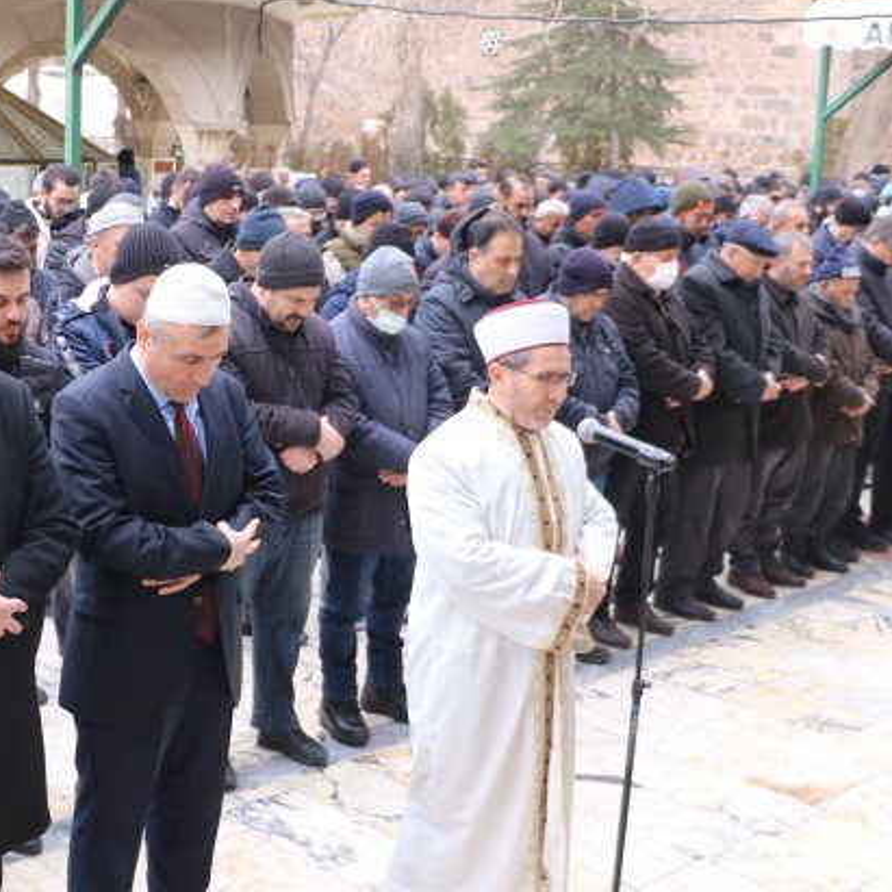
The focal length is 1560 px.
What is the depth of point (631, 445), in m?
4.016
